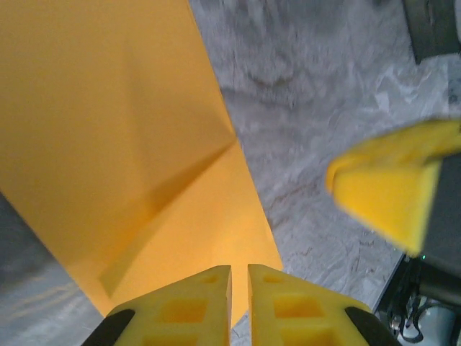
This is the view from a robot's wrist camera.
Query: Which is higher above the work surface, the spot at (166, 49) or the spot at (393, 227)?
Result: the spot at (393, 227)
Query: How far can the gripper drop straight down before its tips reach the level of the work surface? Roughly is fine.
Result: roughly 5 cm
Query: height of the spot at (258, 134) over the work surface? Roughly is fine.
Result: roughly 0 cm
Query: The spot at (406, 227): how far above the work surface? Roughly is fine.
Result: roughly 8 cm
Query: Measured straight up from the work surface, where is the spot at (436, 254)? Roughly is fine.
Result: roughly 9 cm
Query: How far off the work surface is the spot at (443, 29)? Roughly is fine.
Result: roughly 3 cm
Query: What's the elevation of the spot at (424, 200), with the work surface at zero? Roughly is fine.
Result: roughly 9 cm
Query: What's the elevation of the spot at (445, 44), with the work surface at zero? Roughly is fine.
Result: roughly 3 cm
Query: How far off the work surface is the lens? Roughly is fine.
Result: roughly 12 cm
